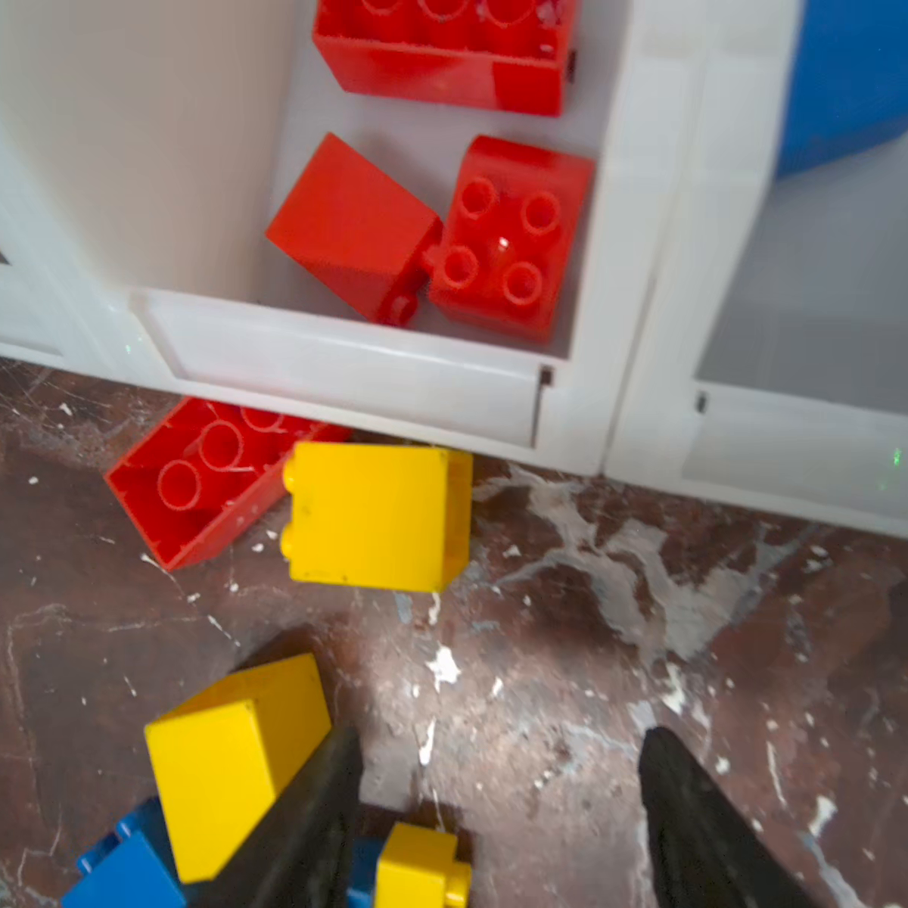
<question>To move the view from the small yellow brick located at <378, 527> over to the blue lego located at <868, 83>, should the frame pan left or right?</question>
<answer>right</answer>
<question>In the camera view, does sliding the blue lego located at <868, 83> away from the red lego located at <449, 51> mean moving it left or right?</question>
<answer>right</answer>
